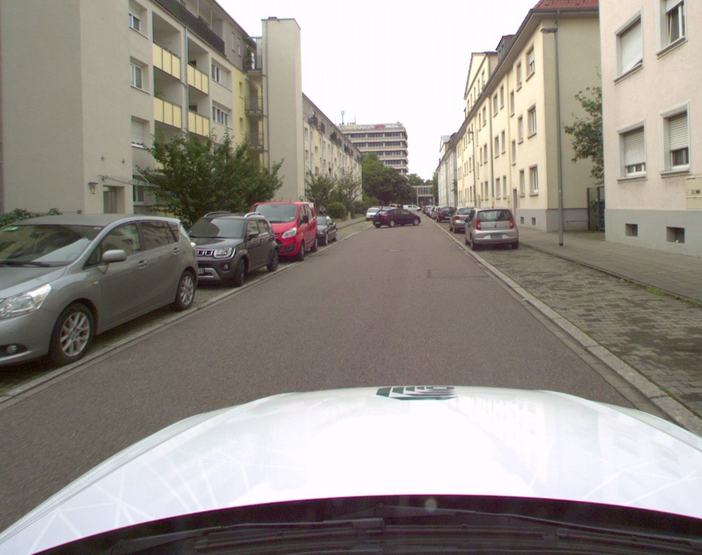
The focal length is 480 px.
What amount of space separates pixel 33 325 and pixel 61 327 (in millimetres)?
375

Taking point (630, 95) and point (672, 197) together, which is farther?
point (630, 95)

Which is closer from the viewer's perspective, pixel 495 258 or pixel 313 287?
pixel 313 287

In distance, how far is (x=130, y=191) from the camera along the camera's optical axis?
15921 mm

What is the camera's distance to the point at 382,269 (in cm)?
1187

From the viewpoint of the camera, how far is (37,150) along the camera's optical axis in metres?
13.7

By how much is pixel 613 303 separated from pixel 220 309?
6.18 m

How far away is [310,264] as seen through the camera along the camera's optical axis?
46.7ft

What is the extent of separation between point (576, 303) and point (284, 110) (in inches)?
1323

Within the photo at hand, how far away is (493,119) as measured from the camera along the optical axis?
3408 centimetres

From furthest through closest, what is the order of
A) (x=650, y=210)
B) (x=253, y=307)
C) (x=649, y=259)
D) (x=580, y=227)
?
(x=580, y=227) → (x=650, y=210) → (x=649, y=259) → (x=253, y=307)

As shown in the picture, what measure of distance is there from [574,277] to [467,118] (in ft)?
133

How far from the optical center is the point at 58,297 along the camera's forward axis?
5.53 meters

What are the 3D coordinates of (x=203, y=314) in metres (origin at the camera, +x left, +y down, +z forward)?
(2.24, 0.52, 7.99)

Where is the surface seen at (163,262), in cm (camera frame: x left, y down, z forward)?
(285, -27, 789)

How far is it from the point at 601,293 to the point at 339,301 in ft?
14.1

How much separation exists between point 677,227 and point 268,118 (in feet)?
104

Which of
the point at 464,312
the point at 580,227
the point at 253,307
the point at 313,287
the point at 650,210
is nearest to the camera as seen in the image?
the point at 464,312

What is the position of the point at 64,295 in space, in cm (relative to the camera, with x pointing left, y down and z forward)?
(302, 15, 560)

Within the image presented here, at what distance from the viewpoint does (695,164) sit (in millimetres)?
9689

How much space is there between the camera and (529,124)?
23.8 meters

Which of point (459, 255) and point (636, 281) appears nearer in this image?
point (636, 281)

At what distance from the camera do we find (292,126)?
36.7m
